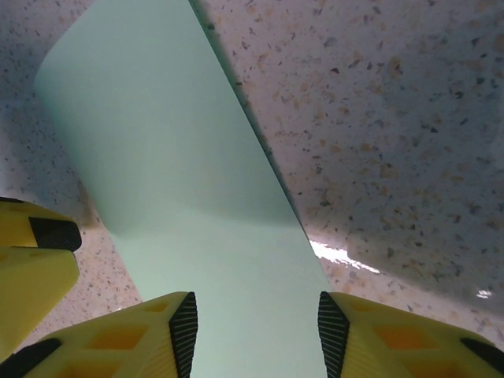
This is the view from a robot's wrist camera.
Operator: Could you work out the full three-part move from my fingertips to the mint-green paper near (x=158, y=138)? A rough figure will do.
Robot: left by 42mm; up by 34mm; forward by 61mm
